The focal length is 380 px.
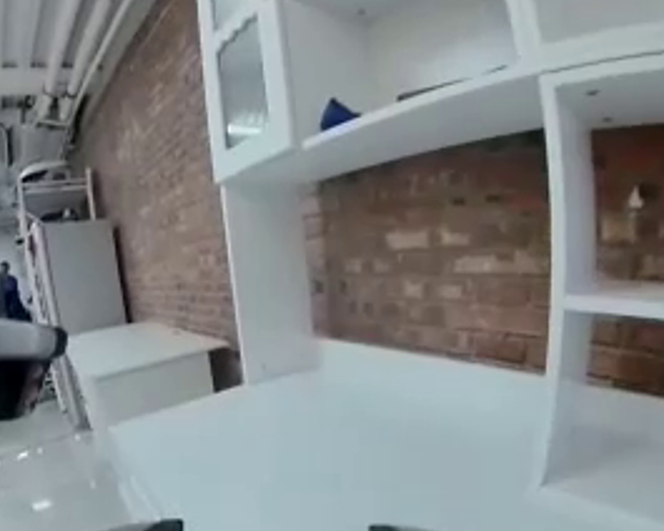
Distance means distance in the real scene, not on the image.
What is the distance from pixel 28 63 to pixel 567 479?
11.945 feet

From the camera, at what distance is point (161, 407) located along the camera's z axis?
1288mm

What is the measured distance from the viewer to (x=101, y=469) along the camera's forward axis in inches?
65.71

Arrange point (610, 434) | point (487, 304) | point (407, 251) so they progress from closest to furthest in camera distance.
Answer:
1. point (610, 434)
2. point (487, 304)
3. point (407, 251)

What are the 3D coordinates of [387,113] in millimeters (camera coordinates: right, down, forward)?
(79, -214, 531)

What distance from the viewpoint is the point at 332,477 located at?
504mm

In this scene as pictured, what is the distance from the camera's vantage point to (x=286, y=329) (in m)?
0.990

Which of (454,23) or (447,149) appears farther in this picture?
(447,149)

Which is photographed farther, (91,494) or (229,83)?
(91,494)

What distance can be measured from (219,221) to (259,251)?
644 mm

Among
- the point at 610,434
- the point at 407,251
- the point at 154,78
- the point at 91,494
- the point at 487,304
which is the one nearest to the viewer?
the point at 610,434

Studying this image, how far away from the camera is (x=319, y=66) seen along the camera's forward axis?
0.713 metres

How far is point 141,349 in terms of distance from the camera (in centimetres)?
149.0

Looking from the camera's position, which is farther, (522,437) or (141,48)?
(141,48)

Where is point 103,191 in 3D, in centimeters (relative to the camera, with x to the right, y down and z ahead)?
(-174.9, -63.3, 265.0)

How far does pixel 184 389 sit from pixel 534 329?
124.0cm

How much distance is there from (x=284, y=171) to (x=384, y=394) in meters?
0.543

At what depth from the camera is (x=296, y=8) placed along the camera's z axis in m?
0.680

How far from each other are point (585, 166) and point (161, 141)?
185.3 cm

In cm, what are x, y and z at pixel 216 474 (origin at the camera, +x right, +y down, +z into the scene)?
(-17.7, 32.4, 51.1)

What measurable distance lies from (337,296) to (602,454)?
747mm

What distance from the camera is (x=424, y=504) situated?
42.7 cm

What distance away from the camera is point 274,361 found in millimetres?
959
